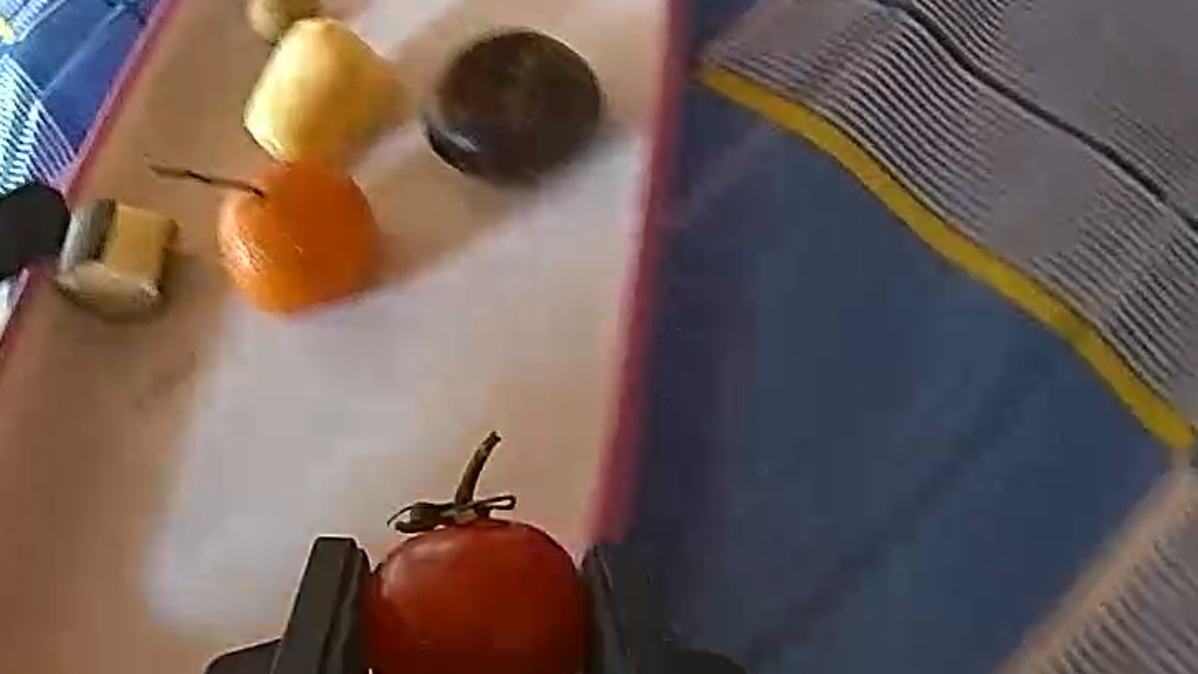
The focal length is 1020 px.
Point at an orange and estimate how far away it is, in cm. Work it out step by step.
Location: (295, 234)
Edge pixels: (222, 259), (371, 209)
Size in the image = sqrt((371 - 222)^2 + (259 - 209)^2) = 157 px
Real size ≈ 4.0 cm
Depth = focal length * real size / size in the image = 1020 * 4.0 / 157 = 26.0 cm
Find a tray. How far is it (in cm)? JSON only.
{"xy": [139, 487], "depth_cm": 26.5}
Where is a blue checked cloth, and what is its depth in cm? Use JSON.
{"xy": [1039, 487], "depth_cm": 17.9}
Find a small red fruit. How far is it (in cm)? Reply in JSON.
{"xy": [470, 606], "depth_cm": 10.6}
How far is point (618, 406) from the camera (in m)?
0.19
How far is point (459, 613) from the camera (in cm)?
10.5
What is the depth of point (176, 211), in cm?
32.0
